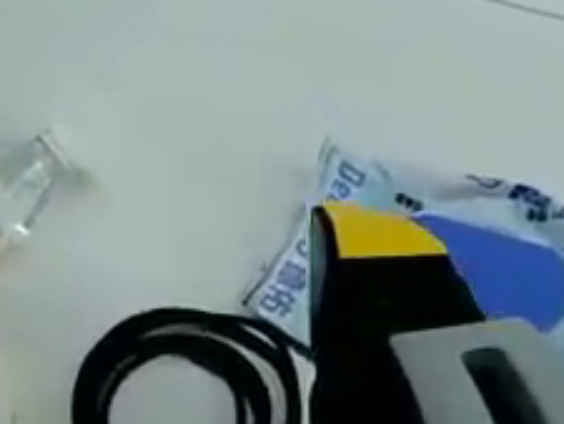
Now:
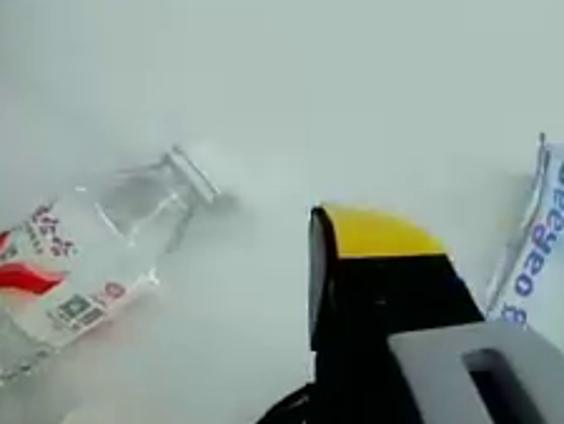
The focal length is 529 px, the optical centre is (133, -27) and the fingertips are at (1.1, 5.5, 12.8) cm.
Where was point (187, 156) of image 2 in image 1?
[53, 136]
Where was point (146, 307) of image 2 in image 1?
[17, 252]
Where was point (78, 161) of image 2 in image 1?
out of view
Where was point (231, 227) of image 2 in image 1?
[84, 192]
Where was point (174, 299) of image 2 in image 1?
[38, 246]
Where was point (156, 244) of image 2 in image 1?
[25, 198]
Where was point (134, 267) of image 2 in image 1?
[8, 213]
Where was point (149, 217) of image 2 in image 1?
[21, 180]
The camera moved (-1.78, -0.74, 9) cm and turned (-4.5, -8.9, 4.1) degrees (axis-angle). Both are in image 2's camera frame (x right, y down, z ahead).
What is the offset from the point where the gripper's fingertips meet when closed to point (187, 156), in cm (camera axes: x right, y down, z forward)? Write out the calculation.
In image 1: (53, 136)
Lens distortion: small
Without the rotation = (53, 136) rotated by (4.5, 8.9, -4.1) degrees = (147, 92)
Shift in y = 92 − 156 = -64 px
Pixels from centre = 92 − (-27) = 119 px
Depth = (focal length × move down − pixels from centre × move ahead) / shift = (529 × (-0.74) − 119 × 9) / (-64) = (-391.46 − 1071) / (-64) = -1462.46 / (-64) = 22.9 cm
Right of the camera ≈ 2.4 cm
Down from the camera ≈ 8.3 cm
Offset = (right, down, depth) − fingertips = (2.4, 8.3, 22.9) − (1.1, 5.5, 12.8) = (1.3, 2.8, 10.1) cm
Between the fingers? no
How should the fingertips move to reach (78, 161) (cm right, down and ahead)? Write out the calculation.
In image 1: out of view, so can't triangulate
Depth by eye ≈ 29.6 cm
Right of the camera ≈ -3.2 cm
Down from the camera ≈ 11.1 cm
Offset = (right, down, depth) − fingertips = (-3.2, 11.1, 29.6) − (1.1, 5.5, 12.8) = (-4.3, 5.6, 16.8) cm
Between the fingers? no
